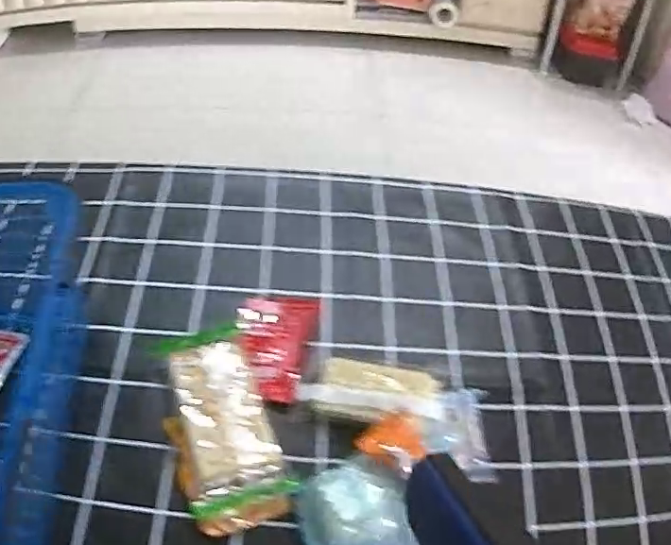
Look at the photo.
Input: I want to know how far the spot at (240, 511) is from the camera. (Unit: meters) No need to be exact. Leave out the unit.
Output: 0.33
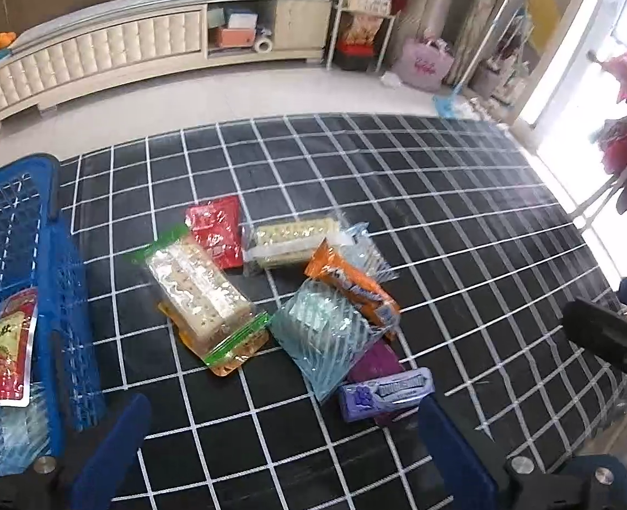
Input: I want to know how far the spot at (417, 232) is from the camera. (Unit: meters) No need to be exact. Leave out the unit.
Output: 0.38
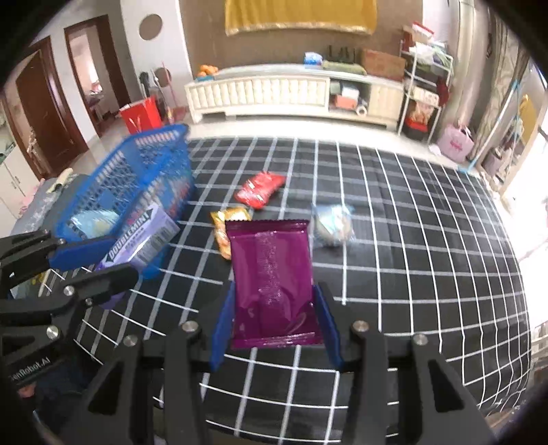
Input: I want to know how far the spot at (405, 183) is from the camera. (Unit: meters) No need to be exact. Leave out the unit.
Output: 0.37
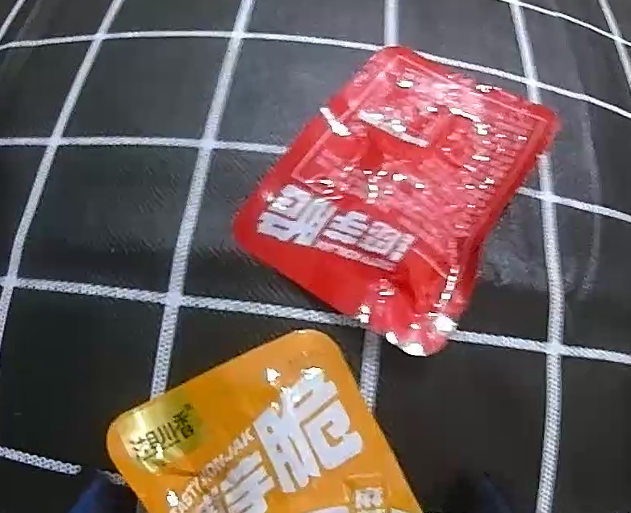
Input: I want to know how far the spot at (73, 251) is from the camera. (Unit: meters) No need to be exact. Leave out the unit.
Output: 0.12
